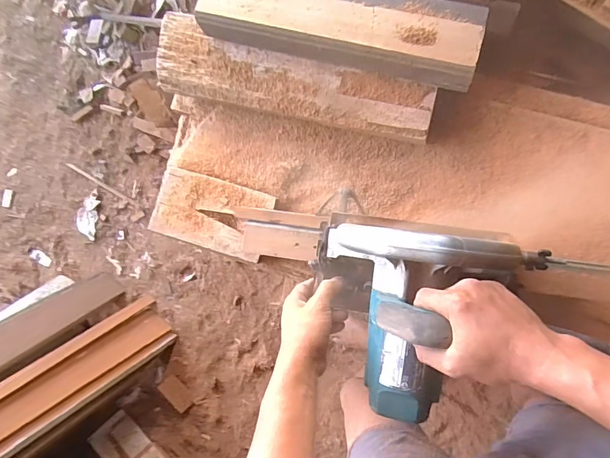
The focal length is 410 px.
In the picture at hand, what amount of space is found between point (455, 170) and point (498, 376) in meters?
0.38

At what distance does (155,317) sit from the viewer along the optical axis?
4.646 ft

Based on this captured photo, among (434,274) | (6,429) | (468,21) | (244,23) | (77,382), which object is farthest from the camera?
(77,382)

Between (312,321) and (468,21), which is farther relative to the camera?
(468,21)

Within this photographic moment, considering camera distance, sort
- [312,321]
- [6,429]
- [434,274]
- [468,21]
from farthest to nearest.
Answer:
[6,429] → [468,21] → [312,321] → [434,274]

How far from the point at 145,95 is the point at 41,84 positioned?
0.74 m

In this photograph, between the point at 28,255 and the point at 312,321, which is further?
the point at 28,255

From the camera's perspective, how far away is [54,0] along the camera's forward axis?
58.47 inches

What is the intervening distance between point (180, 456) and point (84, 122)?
3.725 ft

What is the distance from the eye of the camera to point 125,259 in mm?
1458

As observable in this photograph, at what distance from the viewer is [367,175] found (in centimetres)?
67.6

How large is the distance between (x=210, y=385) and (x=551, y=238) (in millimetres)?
1143

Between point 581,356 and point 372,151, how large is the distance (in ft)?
1.45

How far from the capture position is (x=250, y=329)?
132.0 cm

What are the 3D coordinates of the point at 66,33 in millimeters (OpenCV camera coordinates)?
(-778, -646, 1465)

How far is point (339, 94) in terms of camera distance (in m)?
0.64

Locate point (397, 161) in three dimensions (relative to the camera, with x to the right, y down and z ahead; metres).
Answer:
(0.155, -0.111, 0.666)

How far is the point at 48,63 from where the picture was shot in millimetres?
1492

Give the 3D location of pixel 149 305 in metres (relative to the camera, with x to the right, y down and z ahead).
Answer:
(-0.503, 0.254, 1.427)

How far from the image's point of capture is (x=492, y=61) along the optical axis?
625mm

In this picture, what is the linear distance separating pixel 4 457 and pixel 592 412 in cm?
119.7

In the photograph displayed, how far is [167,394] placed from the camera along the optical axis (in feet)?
4.62

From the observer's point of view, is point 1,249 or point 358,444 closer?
point 358,444
